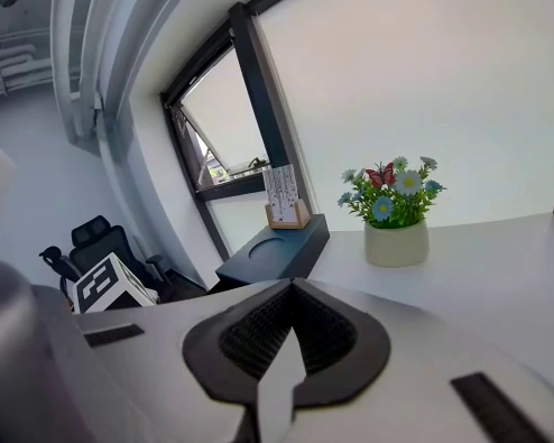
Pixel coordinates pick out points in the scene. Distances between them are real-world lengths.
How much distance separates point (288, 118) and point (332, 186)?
0.369 m

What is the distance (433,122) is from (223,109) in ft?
3.660

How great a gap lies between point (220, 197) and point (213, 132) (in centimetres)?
51.1

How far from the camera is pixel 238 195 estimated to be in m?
1.106

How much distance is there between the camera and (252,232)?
48.14 inches

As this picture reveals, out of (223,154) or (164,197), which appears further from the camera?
(223,154)

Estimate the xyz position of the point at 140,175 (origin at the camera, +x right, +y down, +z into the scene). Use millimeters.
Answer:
(-1143, -345, 1182)

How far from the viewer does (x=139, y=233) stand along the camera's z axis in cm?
150.5

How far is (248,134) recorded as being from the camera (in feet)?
3.206

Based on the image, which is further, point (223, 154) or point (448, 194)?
point (223, 154)

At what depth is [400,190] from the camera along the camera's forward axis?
0.596 feet

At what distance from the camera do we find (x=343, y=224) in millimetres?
797

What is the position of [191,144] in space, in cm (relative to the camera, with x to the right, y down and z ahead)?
(-70.3, -60.2, 120.5)

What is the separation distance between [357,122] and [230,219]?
1.075 metres

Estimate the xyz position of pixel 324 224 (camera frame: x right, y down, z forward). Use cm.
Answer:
(11.6, 1.0, 40.4)

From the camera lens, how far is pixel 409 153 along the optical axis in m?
0.483

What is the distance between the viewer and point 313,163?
2.372 feet

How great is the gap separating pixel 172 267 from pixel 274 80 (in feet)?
7.334

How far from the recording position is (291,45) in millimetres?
486

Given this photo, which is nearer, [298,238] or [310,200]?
[298,238]

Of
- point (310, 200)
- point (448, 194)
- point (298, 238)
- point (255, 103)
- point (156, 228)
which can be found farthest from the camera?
point (156, 228)

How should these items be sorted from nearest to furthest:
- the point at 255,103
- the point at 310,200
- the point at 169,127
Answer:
the point at 255,103
the point at 310,200
the point at 169,127

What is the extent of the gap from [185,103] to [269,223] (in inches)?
51.88
